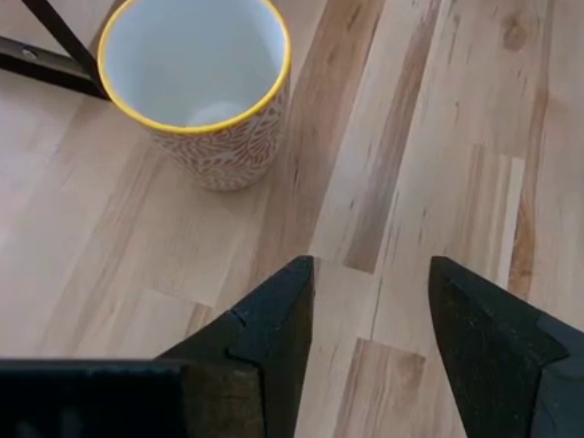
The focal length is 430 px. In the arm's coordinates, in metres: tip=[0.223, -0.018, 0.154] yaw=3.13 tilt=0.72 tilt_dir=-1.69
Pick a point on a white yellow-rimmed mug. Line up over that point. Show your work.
White yellow-rimmed mug: pixel (195, 79)
Spot straight below the gripper: (330, 329)
Gap right in the image ≈ -0.088 m
Gap up in the image ≈ 0.145 m
Image right, in the arm's axes = (cos(yaw), sin(yaw)) = (cos(3.13), sin(3.13)) = (-1.000, 0.012)
Image up, in the arm's axes = (-sin(yaw), cos(yaw)) = (-0.012, -1.000)
Move = gap right · image right + gap up · image up = -0.088 · (-1.000, 0.012) + 0.145 · (-0.012, -1.000) = (0.086, -0.146) m
New position = tip + move = (0.223, -0.018) + (0.086, -0.146) = (0.309, -0.164) m
Length of the move = √(0.086² + (-0.146)²) = 0.169 m
Lined up already (within 0.02 m)? 0.169 ≥ 0.02, so no
